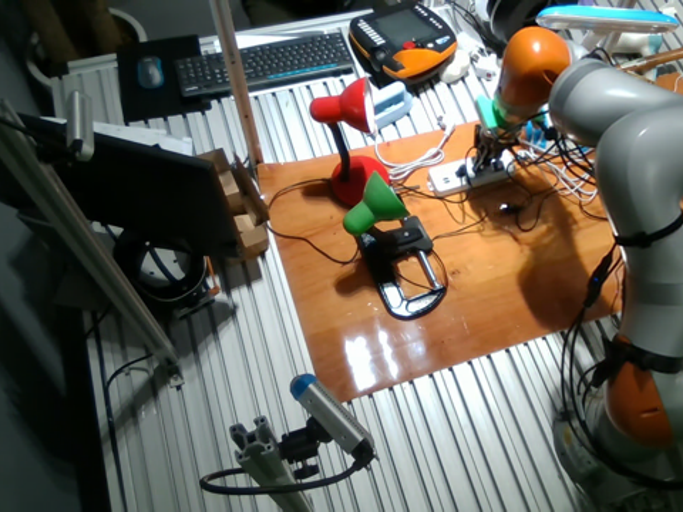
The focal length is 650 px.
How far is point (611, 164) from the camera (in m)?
0.887
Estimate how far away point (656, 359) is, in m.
0.938
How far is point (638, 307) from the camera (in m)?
0.959
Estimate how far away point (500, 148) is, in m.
1.427
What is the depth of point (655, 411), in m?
0.944
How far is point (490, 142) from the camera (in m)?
1.421
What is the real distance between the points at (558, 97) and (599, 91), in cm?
7.7
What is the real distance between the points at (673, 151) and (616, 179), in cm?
8.2
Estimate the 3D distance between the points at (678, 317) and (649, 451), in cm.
21.0
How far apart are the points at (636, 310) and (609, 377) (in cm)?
11.2
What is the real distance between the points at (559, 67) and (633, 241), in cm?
41.8
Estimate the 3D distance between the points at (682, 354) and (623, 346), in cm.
8.3
